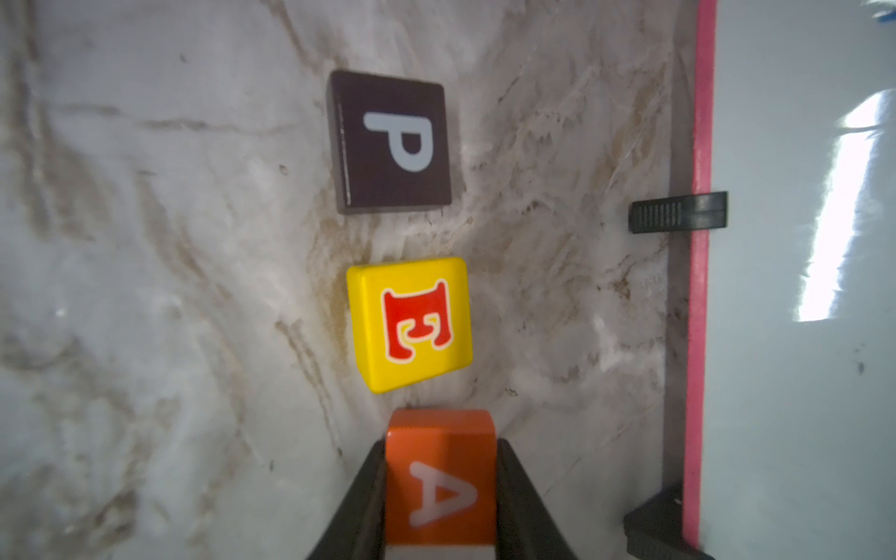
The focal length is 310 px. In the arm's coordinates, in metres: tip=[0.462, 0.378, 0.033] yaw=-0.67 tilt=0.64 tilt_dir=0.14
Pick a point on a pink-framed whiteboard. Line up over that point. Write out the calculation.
Pink-framed whiteboard: at (799, 339)
Spot straight below the gripper: (443, 457)
Gap right in the picture ≈ 0.127 m
Gap up in the picture ≈ 0.029 m
Picture right, in the arm's axes = (cos(yaw), sin(yaw)) = (cos(-0.67), sin(-0.67)) = (0.784, -0.621)
Picture up, in the arm's axes = (-sin(yaw), cos(yaw)) = (0.621, 0.784)
Move = gap right × picture right + gap up × picture up = 0.127 × (0.784, -0.621) + 0.029 × (0.621, 0.784) = (0.118, -0.056) m
New position = tip + move = (0.462, 0.378) + (0.118, -0.056) = (0.580, 0.322) m
Length of the move = √(0.118² + (-0.056)²) = 0.131 m
Lined up before moving (within 0.02 m)? 0.131 ≥ 0.02, so no
